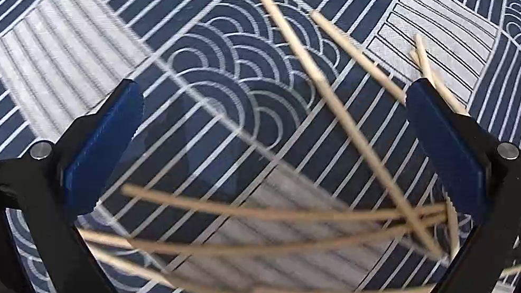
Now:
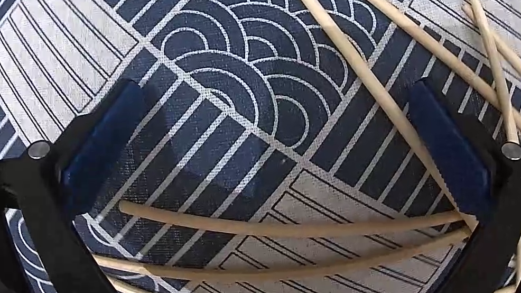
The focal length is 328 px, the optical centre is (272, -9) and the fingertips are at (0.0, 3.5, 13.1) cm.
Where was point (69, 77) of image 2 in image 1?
[83, 79]
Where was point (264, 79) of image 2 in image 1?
[248, 94]
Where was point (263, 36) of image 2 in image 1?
[250, 61]
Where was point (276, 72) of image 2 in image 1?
[258, 89]
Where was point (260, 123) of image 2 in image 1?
[244, 128]
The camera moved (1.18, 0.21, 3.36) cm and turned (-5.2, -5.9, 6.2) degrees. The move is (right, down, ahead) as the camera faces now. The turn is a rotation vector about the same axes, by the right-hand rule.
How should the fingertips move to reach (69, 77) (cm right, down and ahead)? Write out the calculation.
Match in image 1: (83, 79)
Lens distortion: too large to triangulate
Depth by eye ≈ 11.2 cm
Right of the camera ≈ -8.3 cm
Down from the camera ≈ 3.5 cm
Offset = (right, down, depth) - fingertips = (-8.3, 3.5, 11.2) - (0.0, 3.5, 13.1) = (-8.3, 0.0, -1.9) cm
Between the fingers? no
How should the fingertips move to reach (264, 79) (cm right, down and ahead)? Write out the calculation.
Match in image 1: (248, 94)
Lens distortion: small
Corrected for the turn = (248, 94) rotated by (5.2, 5.9, -6.2) degrees = (291, 62)
Parallax in x = 291 - 264 = 27 px
Pixels from centre = 291 - 272 = 19 px
Depth = (focal length × move right - pixels from centre × move ahead) / parallax = (328 × 1.18 - 19 × 3.36) / 27 = (387.04 - 63.84) / 27 = 323.2 / 27 = 12.0 cm
Right of the camera = (x - centre x) × depth / focal length = (264 - 272) × 12.0 / 328 = -0.3 cm
Down from the camera = (y - centre y) × depth / focal length = (79 - (-9)) × 12.0 / 328 = 3.2 cm
Offset = (right, down, depth) - fingertips = (-0.3, 3.2, 12.0) - (0.0, 3.5, 13.1) = (-0.3, -0.3, -1.1) cm
Between the fingers? yes
